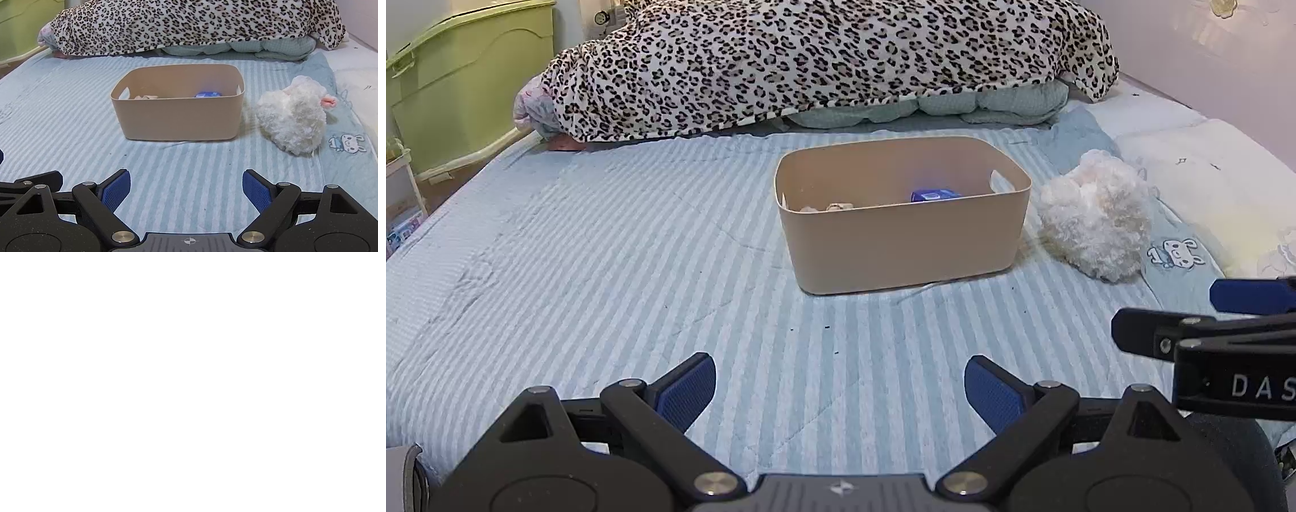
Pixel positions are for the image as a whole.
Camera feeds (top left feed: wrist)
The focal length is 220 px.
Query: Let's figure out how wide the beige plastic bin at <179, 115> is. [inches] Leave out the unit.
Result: 10.8
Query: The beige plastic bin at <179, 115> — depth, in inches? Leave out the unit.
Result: 17.7
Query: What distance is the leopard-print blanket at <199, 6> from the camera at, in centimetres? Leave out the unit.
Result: 80.4
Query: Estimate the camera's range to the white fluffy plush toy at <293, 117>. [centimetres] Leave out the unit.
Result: 41.5
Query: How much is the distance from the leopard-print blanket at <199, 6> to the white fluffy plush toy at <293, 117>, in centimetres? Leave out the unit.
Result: 62.4
